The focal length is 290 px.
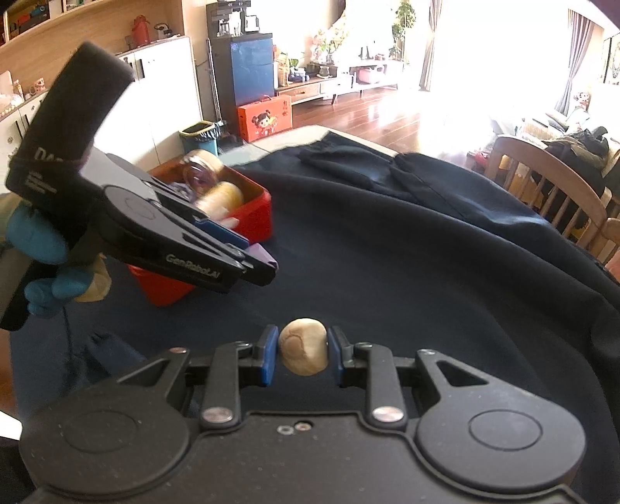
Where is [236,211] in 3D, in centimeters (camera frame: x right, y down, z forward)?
(-7.6, -6.0, 31.8)

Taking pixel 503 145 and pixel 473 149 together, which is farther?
pixel 473 149

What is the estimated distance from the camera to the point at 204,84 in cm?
184.8

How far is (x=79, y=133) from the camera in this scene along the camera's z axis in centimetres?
8.2

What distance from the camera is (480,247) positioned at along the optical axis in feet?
1.008

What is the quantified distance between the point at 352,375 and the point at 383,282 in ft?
0.821

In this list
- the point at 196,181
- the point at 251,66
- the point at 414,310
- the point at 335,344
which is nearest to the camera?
the point at 335,344

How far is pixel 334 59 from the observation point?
2616 mm

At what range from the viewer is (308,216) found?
0.402 m

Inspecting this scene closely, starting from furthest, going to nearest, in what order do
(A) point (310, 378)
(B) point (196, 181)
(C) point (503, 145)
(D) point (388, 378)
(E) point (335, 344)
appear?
(C) point (503, 145) → (B) point (196, 181) → (A) point (310, 378) → (E) point (335, 344) → (D) point (388, 378)

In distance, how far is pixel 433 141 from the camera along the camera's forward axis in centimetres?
245.8

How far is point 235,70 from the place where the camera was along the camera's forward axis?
69.61 inches

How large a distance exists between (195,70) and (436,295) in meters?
2.100

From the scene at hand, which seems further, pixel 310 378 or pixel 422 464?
pixel 310 378

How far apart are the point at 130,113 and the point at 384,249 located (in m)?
1.871

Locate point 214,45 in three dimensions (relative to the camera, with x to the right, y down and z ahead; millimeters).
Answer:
(-684, -1674, 1651)

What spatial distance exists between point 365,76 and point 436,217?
3.595 m

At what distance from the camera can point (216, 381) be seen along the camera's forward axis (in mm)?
70

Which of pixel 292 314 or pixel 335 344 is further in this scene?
pixel 292 314

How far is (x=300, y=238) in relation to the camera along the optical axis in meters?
0.381

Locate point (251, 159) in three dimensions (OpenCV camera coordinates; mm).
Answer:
(-101, -202, 525)

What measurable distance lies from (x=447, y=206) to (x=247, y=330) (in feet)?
1.062
